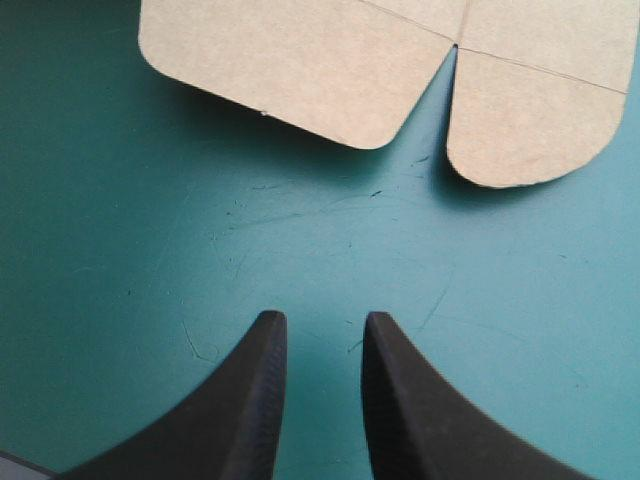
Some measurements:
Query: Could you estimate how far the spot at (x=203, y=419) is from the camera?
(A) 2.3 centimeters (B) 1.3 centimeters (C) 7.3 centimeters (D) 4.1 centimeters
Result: (C)
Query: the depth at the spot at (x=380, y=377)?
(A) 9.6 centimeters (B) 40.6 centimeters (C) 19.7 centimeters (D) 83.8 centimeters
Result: (A)
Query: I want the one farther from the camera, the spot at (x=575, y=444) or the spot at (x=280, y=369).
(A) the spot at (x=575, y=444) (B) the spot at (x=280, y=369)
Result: (A)
